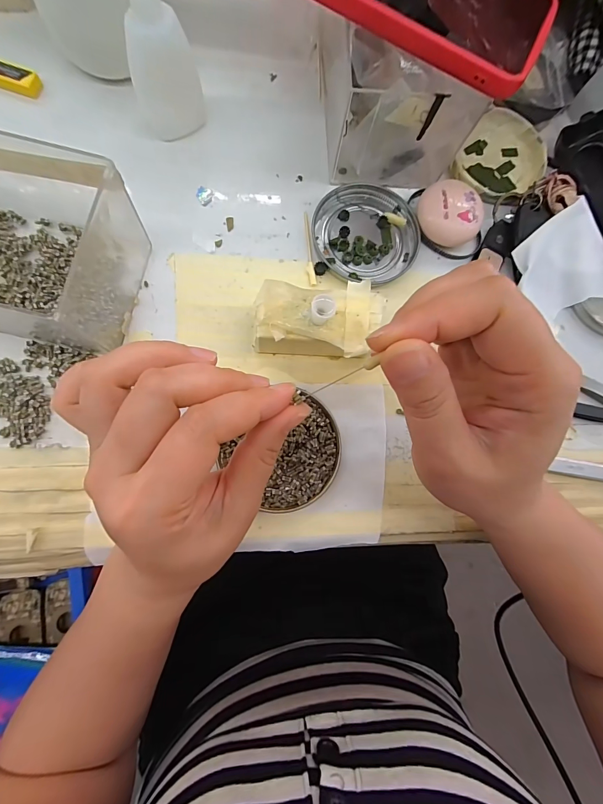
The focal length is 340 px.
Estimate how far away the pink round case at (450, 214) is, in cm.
25.6
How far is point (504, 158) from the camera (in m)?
0.272
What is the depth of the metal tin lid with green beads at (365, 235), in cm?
25.7
